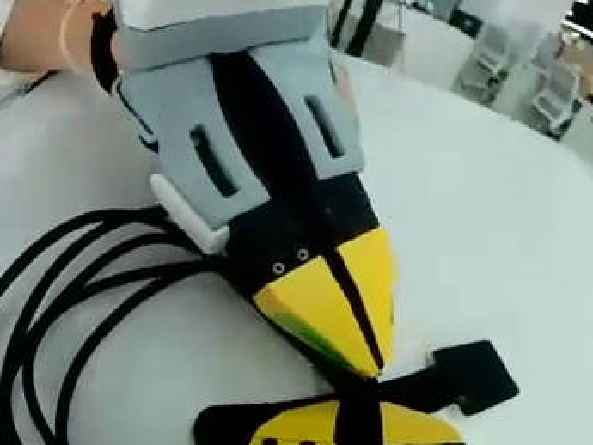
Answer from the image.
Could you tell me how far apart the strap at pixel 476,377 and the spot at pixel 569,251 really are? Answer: around 203mm
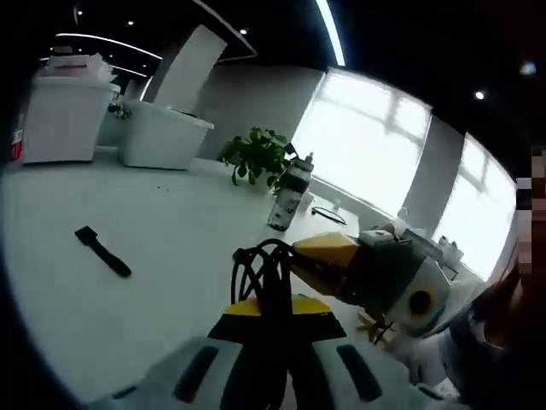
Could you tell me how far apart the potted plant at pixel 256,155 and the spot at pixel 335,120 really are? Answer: around 1933mm
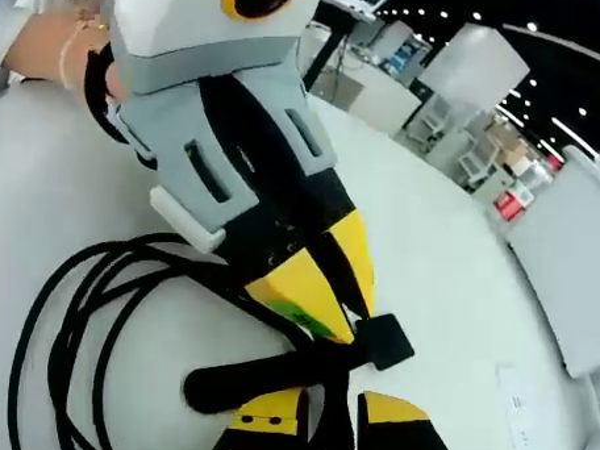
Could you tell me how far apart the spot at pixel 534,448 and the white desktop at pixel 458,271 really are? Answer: around 224mm
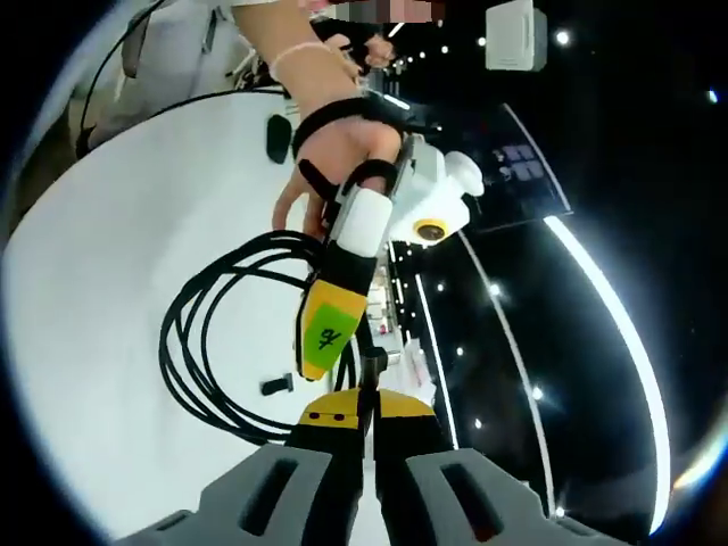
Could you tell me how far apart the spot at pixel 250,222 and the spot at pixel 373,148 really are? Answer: around 218mm
